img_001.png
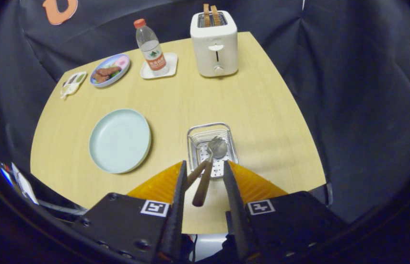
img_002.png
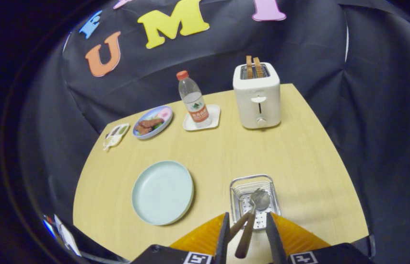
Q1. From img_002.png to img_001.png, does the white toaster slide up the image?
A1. yes

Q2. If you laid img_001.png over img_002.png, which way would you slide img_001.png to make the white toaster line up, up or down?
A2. down

